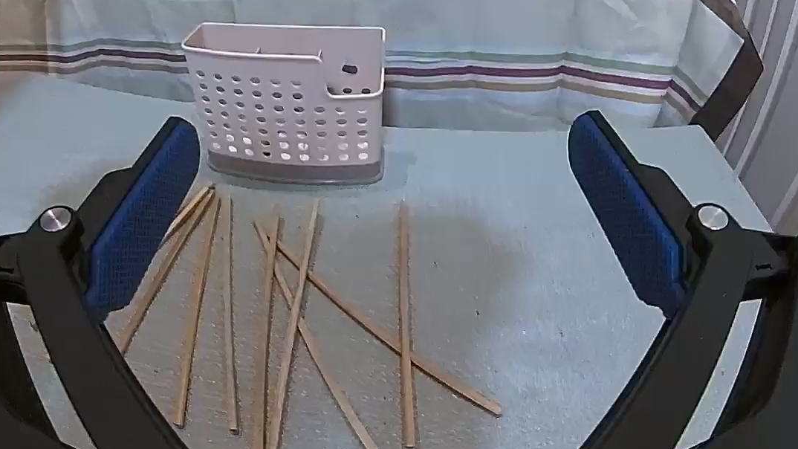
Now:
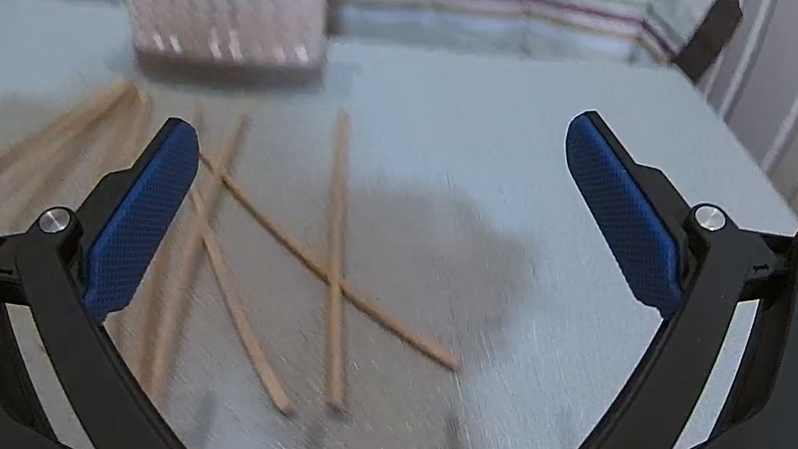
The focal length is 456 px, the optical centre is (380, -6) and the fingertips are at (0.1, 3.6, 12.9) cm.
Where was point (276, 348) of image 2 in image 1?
[363, 407]
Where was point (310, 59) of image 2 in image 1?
[372, 160]
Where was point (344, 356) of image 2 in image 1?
[415, 410]
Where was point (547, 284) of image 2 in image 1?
[573, 338]
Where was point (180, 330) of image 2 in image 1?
[287, 400]
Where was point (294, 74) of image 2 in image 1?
[358, 171]
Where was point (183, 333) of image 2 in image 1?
[290, 402]
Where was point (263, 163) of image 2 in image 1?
[337, 255]
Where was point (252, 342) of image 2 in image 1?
[344, 403]
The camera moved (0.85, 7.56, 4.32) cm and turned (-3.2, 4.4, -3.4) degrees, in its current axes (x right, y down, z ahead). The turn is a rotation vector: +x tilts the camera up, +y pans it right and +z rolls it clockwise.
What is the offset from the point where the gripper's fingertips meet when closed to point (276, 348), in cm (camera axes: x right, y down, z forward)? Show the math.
Match in image 1: (363, 407)
Lens distortion: too large to triangulate
Depth ≈ 16.6 cm
Right of the camera ≈ -5.0 cm
Down from the camera ≈ 17.0 cm
From the fingertips = (right, down, depth) - fingertips = (-5.0, 17.0, 16.6) - (0.1, 3.6, 12.9) = (-5.1, 13.4, 3.7) cm
Between the fingers? no
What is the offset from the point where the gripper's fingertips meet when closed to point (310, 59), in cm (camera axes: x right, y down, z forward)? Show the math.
Match in image 1: (372, 160)
Lens distortion: too large to triangulate
Depth ≈ 37.7 cm
Right of the camera = (x - centre x) × depth / focal length = (310 - 380) × 37.7 / 456 = -5.8 cm
Down from the camera = (y - centre y) × depth / focal length = (59 - (-6)) × 37.7 / 456 = 5.4 cm
From the fingertips = (right, down, depth) - fingertips = (-5.8, 5.4, 37.7) - (0.1, 3.6, 12.9) = (-5.9, 1.8, 24.8) cm
Between the fingers? no
